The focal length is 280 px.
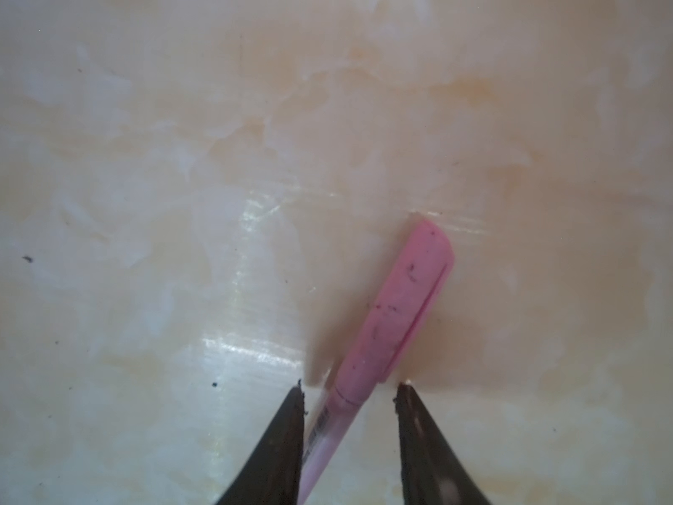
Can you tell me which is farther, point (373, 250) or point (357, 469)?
point (357, 469)

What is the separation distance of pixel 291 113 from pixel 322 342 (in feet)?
0.24

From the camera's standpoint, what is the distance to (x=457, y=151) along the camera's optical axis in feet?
0.27

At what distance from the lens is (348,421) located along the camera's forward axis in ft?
0.34

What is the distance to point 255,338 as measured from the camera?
0.343 ft

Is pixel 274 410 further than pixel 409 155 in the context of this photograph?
Yes

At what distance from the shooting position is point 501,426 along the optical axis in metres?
0.10

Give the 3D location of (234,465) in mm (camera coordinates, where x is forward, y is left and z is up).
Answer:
(121, 41, -81)

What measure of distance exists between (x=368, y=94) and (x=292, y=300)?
0.07m

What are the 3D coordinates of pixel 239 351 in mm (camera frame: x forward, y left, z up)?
(107, 35, -33)

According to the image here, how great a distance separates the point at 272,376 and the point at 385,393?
0.04 meters

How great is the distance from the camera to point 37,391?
0.12 metres

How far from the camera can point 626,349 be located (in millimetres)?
92

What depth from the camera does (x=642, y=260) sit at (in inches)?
3.31

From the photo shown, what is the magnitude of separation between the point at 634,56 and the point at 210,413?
0.575ft

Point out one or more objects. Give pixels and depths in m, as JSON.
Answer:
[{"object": "lilac pen", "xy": [335, 437], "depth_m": 0.104}]

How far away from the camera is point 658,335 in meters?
0.09

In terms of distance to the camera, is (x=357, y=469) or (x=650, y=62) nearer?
(x=650, y=62)
